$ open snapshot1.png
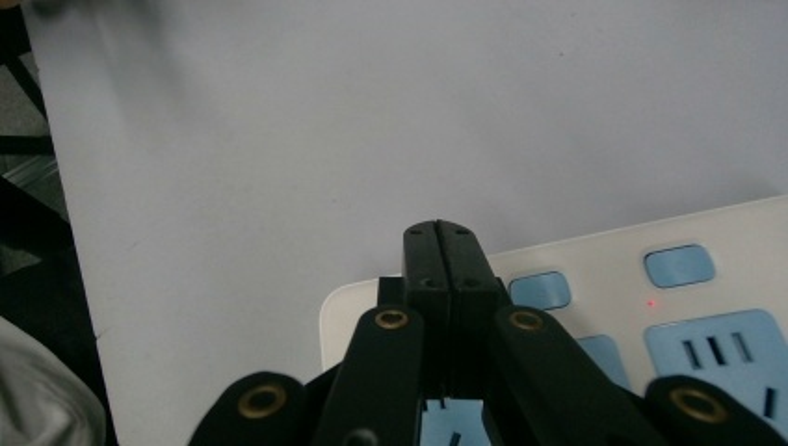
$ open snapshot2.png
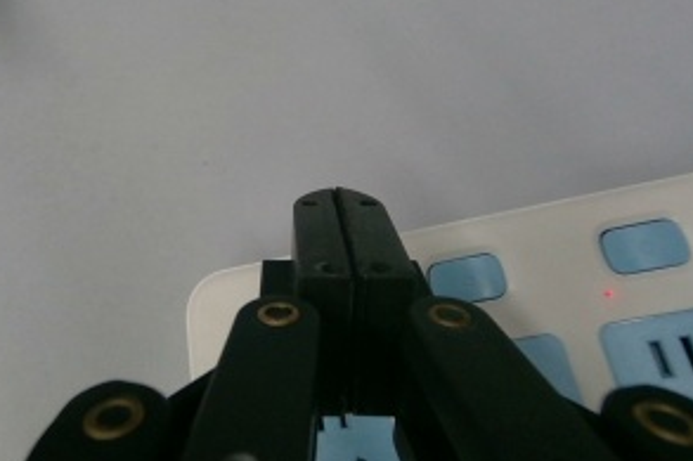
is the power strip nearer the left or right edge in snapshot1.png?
Right

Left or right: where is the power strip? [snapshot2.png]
Right

